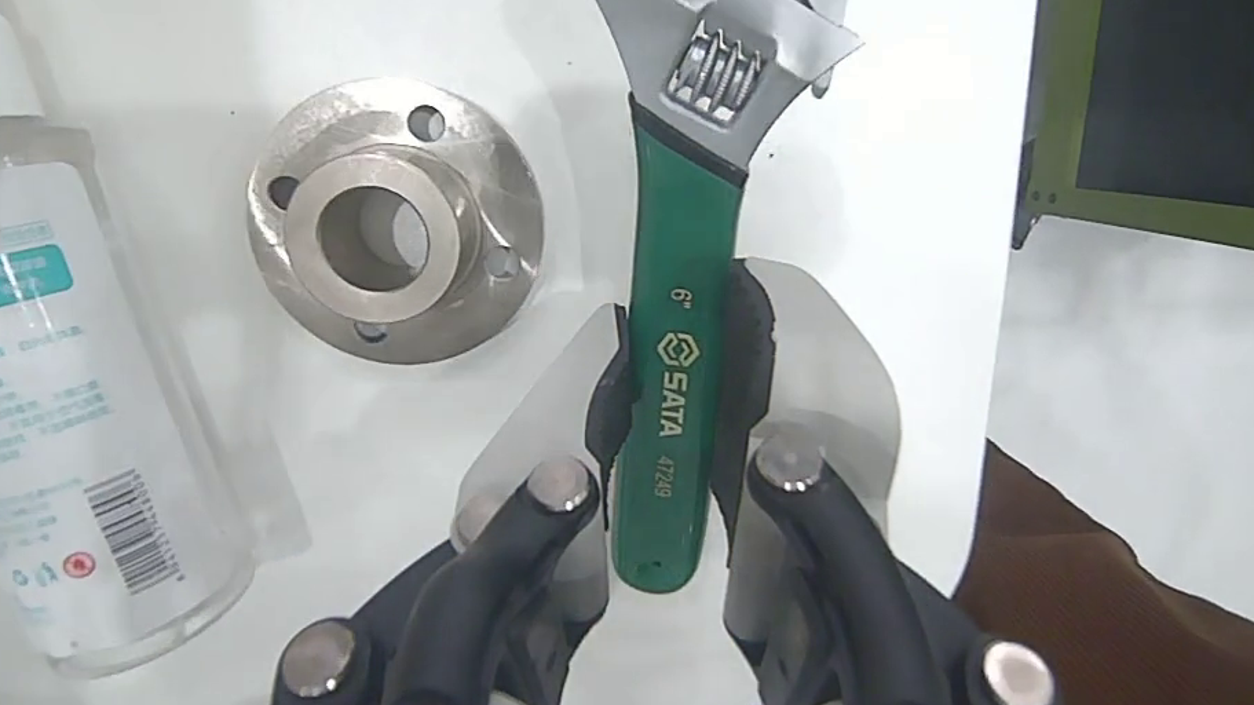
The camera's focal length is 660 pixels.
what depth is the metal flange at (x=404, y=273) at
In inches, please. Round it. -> 5
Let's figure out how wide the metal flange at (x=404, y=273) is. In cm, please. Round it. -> 6
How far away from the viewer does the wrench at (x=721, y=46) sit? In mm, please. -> 102
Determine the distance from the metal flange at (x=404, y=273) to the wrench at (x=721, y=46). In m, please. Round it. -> 0.07
